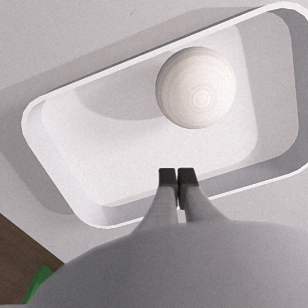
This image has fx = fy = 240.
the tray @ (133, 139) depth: 218 mm
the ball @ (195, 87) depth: 142 mm
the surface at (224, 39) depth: 180 mm
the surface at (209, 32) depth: 153 mm
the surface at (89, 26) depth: 178 mm
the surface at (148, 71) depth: 190 mm
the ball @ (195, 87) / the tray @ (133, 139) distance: 91 mm
